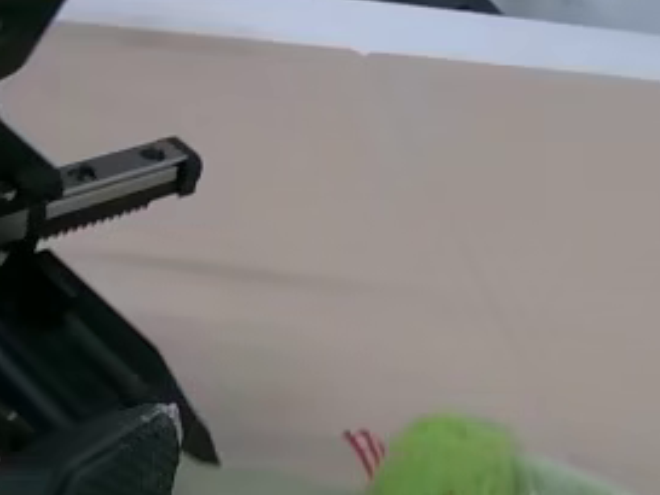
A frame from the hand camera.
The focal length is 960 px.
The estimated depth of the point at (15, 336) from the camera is 0.19 m.
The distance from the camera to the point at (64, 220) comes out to 0.22 m.
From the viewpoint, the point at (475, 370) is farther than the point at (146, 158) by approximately 0.17 m.
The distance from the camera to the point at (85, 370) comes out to 0.19 m.
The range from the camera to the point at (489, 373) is 0.42 m.
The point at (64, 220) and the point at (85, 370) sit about 0.04 m from each other.
